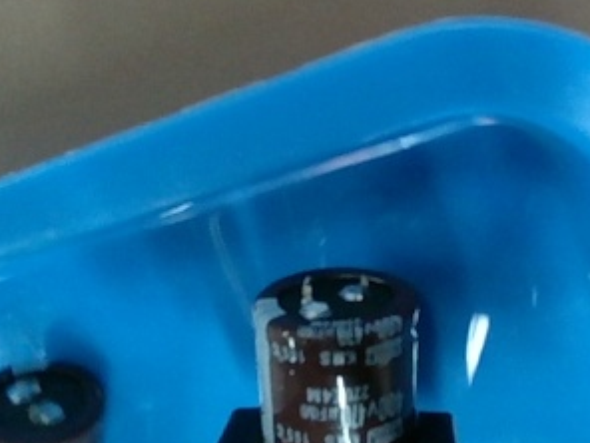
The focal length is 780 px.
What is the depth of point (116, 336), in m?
0.180
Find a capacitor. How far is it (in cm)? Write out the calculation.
Location: (335, 330)
Edge pixels: (264, 413), (415, 413)
Span in the image = 415 - 264 = 151 px
True span ≈ 2.7 cm
Distance = focal length × true span / span in the image = 780 × 2.7 / 151 = 13.9 cm
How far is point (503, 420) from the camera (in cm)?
17.0
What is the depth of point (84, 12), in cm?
15.5
